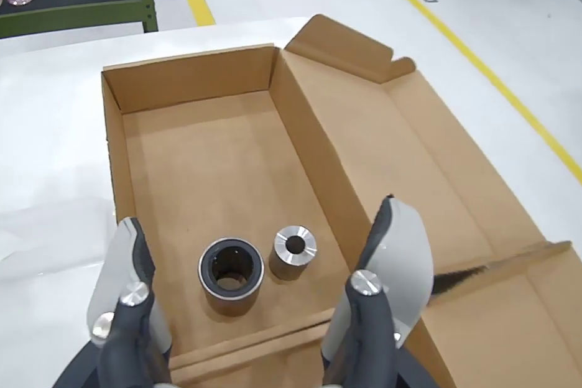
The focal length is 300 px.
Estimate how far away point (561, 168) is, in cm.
127.8
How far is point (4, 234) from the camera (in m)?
0.22
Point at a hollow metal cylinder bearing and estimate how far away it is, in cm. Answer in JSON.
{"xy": [231, 265], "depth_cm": 26.3}
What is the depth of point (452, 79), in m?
1.48
